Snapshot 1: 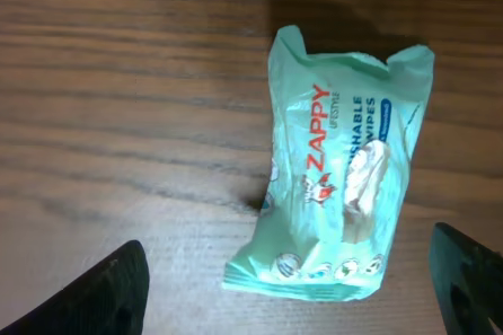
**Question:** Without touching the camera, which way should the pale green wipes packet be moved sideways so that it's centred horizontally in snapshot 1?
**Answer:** left

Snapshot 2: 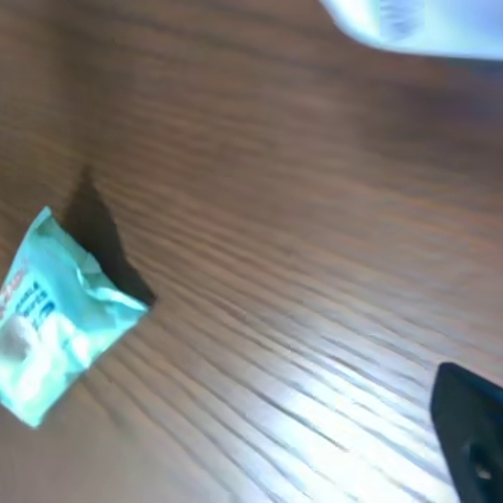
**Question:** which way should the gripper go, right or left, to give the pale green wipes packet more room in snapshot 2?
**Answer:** right

